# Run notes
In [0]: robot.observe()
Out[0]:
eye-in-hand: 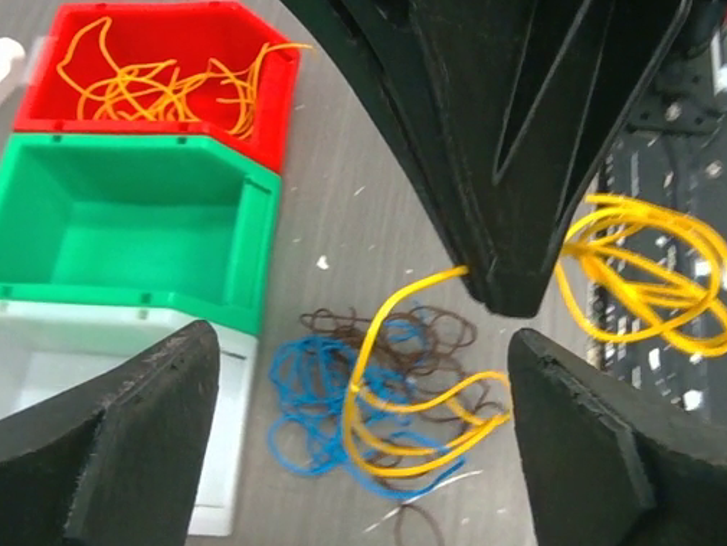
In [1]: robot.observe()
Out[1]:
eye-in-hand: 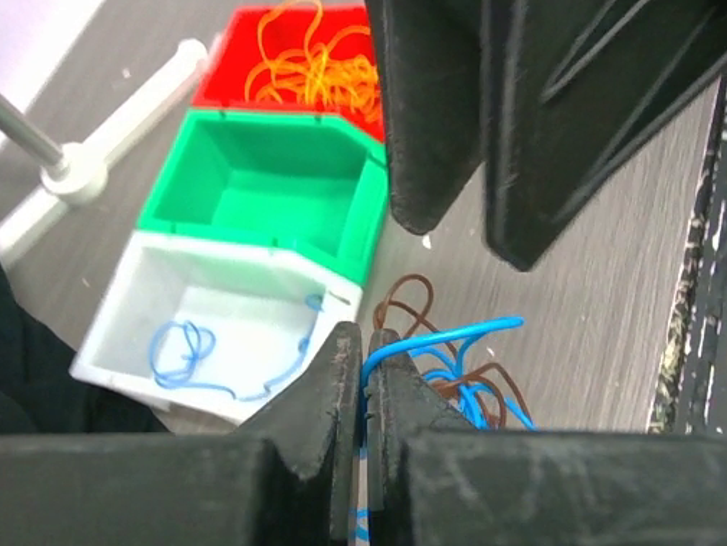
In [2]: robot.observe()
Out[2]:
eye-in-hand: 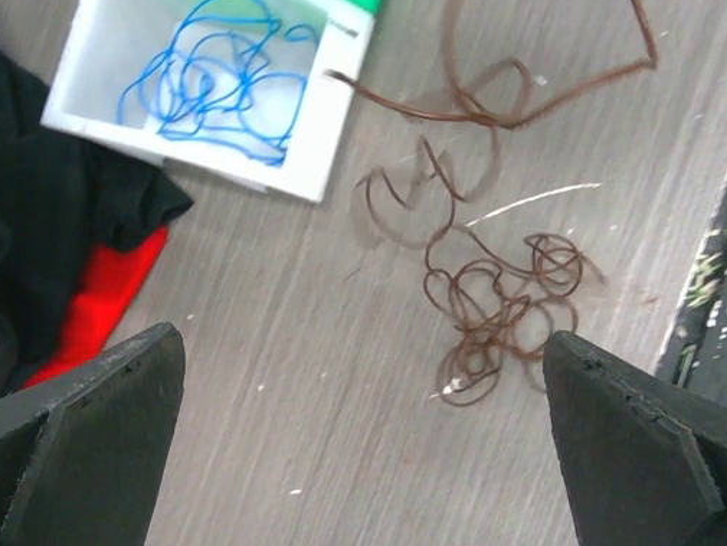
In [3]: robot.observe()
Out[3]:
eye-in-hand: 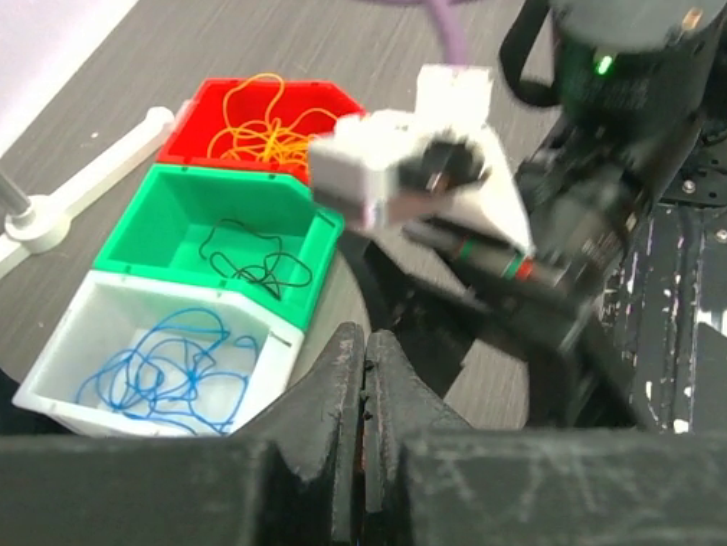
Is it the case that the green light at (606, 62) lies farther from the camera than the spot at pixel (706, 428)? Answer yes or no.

no

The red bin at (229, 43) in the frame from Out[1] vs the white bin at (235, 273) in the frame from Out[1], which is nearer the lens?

the white bin

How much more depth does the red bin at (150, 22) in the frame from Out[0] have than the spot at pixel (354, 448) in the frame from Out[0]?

about 0.077 m

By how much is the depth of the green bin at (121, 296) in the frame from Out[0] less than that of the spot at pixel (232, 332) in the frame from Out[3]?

0.146 m

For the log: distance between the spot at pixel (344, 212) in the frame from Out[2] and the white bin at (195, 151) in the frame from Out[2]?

about 0.102 m

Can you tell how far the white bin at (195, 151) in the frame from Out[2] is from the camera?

about 0.353 m

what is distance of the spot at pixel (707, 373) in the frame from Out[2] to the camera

about 0.324 m

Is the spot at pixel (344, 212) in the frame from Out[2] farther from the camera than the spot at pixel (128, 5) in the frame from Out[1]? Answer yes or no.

no

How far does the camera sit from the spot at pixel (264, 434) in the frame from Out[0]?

about 0.409 m

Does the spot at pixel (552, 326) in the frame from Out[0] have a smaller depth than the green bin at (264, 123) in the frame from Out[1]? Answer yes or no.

yes

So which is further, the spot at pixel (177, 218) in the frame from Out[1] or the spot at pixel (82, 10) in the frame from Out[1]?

the spot at pixel (82, 10) in the frame from Out[1]

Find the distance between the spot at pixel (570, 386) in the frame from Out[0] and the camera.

about 0.103 m

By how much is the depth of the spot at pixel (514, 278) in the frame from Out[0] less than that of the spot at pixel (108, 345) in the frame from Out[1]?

0.325 m

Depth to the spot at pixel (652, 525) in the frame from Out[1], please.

about 0.032 m

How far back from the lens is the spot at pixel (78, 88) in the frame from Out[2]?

about 0.396 m

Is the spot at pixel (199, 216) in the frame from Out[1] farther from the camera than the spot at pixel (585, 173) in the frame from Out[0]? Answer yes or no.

yes

